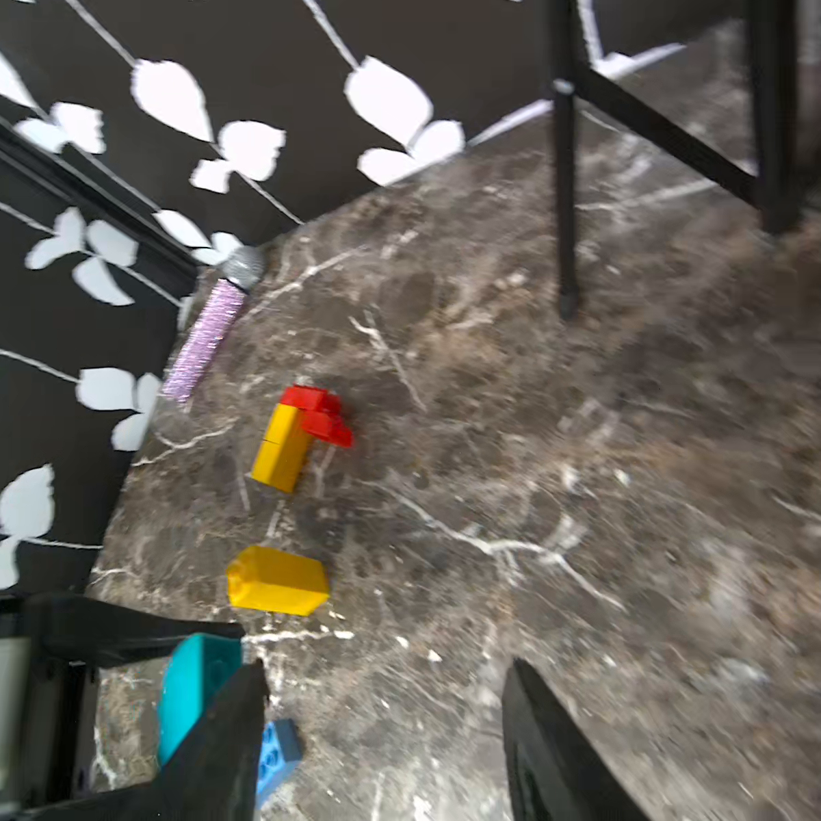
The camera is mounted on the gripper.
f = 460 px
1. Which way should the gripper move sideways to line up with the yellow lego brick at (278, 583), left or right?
Left.
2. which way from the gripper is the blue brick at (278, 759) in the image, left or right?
Left.
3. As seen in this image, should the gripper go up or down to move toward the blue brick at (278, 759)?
Down.
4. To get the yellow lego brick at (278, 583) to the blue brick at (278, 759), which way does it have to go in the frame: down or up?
Down.
